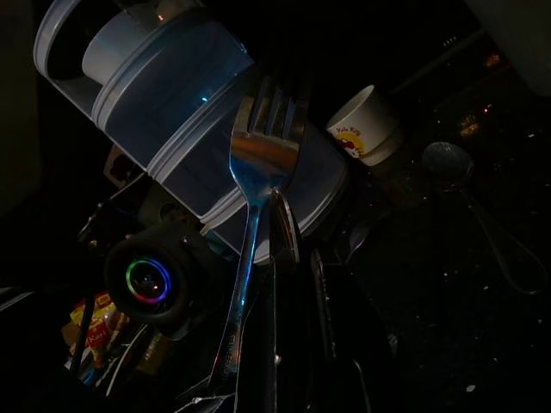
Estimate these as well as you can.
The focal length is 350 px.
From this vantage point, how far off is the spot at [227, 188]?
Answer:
approx. 52.3 cm
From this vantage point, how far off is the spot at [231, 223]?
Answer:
approx. 52.3 cm
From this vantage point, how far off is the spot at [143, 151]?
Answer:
approx. 49.7 cm
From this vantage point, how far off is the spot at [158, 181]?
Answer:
approx. 49.9 cm
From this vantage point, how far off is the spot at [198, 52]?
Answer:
approx. 47.4 cm
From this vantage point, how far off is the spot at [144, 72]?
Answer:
approx. 43.0 cm
